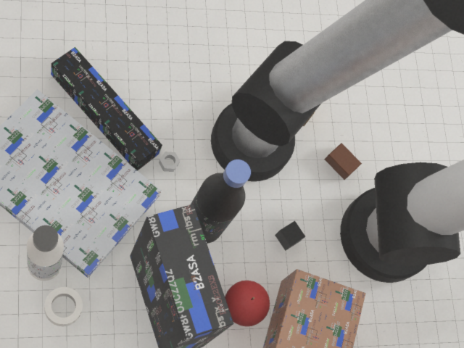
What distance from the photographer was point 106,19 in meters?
1.299

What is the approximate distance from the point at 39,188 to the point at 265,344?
1.239 feet

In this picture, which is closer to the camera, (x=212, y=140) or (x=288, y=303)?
(x=288, y=303)

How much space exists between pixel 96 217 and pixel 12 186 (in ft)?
0.398

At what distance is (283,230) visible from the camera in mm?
1219

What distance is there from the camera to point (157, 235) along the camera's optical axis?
998mm

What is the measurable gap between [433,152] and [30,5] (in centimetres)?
66.0

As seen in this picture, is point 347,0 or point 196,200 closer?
point 196,200

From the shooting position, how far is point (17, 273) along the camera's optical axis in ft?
3.766

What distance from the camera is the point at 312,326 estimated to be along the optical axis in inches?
44.38

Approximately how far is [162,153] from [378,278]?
1.189ft

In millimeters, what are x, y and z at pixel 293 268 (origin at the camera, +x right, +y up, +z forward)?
(90, -137, 1233)

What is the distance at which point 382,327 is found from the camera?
4.045 ft

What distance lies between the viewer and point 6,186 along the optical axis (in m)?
1.164

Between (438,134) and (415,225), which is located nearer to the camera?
(415,225)

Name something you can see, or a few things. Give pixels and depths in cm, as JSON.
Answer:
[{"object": "box", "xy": [105, 109], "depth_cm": 120.8}]

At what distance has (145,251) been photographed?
106.9 cm

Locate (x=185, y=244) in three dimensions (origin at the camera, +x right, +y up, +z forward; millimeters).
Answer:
(-54, -83, 1001)
